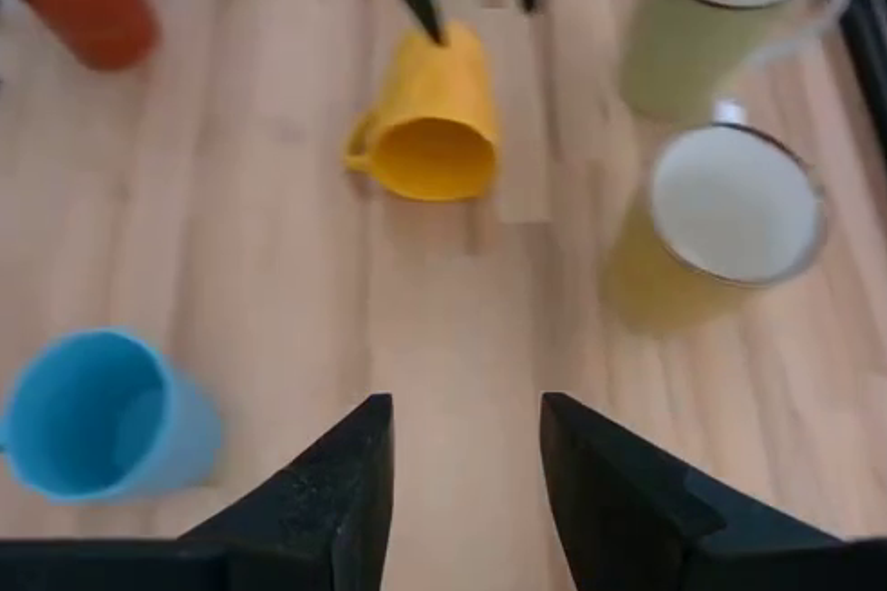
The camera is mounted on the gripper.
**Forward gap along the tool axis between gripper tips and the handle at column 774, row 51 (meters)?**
0.366

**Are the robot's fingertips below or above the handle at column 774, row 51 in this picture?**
Below.

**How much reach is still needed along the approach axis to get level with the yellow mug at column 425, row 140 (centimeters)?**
34.7

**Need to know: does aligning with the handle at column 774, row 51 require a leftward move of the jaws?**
Nope.

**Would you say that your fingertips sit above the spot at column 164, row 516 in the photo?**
Yep.

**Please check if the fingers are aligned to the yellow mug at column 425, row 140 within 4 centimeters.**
Yep.

